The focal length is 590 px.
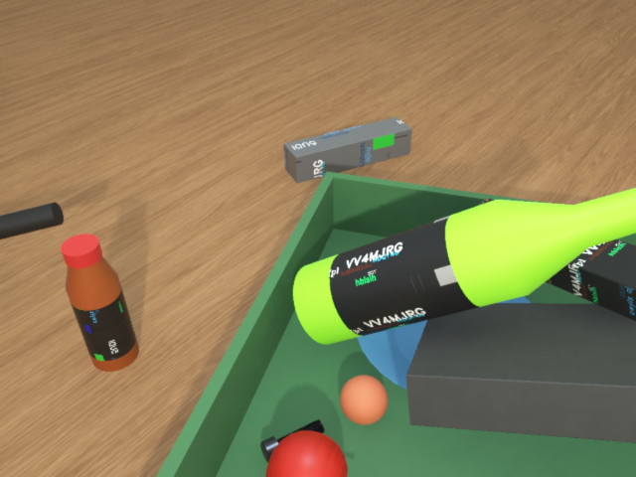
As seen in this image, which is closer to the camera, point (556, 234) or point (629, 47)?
point (556, 234)

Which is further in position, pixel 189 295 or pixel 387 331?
pixel 189 295

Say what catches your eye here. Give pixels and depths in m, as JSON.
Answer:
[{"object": "ball", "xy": [364, 399], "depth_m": 0.474}, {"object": "box", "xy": [347, 149], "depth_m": 0.810}, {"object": "bottle", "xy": [98, 304], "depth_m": 0.502}]

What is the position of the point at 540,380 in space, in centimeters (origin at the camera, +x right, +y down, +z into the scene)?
(14.8, 9.4, 39.7)

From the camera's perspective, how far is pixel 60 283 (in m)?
0.651

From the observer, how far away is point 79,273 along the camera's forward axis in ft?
1.602

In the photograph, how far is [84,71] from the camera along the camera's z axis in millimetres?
1140

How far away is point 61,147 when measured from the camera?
2.946 ft

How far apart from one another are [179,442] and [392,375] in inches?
7.67

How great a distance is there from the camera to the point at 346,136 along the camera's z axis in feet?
2.701

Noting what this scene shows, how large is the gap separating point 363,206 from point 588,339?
0.305 m

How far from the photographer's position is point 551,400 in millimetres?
396

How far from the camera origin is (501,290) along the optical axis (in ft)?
1.422

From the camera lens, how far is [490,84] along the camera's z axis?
3.464 ft

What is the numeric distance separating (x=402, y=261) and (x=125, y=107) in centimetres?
71.0

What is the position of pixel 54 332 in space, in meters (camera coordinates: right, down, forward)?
(-0.263, 0.094, 0.592)

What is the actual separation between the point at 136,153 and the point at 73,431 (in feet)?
1.576

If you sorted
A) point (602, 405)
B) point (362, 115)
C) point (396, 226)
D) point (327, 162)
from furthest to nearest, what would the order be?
point (362, 115) > point (327, 162) > point (396, 226) > point (602, 405)
